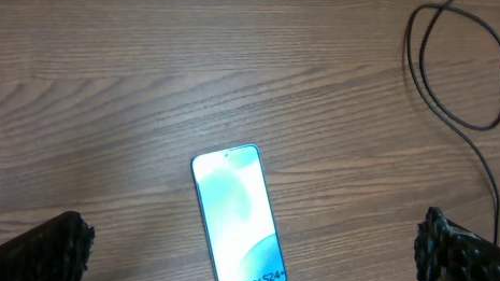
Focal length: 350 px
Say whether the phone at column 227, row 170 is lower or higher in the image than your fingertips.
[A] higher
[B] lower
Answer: [A]
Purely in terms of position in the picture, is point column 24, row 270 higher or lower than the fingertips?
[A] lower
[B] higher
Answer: [A]
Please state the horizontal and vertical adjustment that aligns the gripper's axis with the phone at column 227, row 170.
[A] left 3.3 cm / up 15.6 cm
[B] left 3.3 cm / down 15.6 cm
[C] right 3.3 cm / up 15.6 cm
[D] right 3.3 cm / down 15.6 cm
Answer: [B]
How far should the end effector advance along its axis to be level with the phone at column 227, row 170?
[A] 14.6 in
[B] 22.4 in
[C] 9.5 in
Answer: [C]
